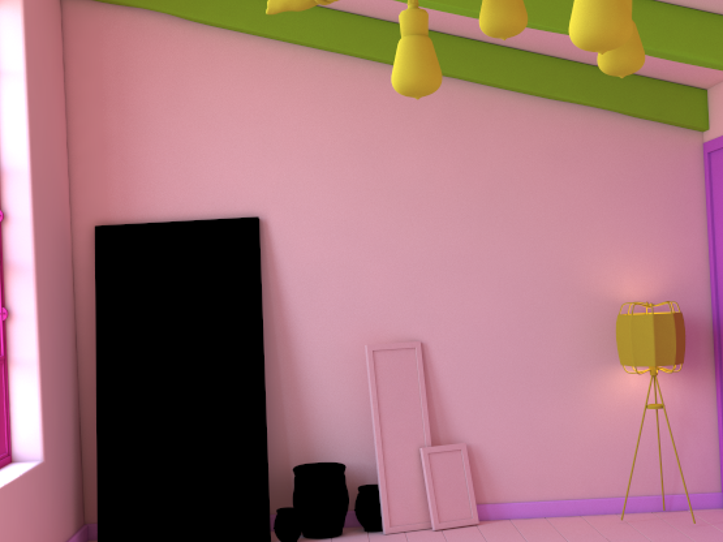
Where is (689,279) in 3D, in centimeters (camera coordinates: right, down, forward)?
(231, 6, 821)

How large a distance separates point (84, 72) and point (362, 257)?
236 centimetres

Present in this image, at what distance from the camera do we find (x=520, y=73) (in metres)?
8.07

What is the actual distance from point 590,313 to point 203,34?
336 cm

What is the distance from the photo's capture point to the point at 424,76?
7.43 ft

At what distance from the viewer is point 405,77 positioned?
2270mm

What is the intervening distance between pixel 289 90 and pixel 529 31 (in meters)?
1.73

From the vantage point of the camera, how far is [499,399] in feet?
26.7

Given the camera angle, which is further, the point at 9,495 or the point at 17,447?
the point at 17,447

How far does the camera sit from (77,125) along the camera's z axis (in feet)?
26.6

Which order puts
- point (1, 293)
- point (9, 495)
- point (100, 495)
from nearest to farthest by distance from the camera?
point (9, 495) → point (1, 293) → point (100, 495)

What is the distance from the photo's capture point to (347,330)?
8.13 m

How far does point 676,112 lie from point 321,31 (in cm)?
254

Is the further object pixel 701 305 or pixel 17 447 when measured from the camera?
pixel 701 305

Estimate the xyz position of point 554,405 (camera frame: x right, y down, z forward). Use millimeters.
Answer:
(1355, 949, 8162)

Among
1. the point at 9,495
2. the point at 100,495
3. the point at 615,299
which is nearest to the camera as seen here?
the point at 9,495

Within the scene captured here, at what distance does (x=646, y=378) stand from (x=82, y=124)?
436 cm

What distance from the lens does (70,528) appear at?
25.0 feet

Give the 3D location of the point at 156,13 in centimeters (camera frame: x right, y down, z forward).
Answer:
(-144, -182, 813)

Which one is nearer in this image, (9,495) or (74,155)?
(9,495)

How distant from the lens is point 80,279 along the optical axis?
8081 mm

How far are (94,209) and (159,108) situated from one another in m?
0.84

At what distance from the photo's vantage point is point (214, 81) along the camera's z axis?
320 inches
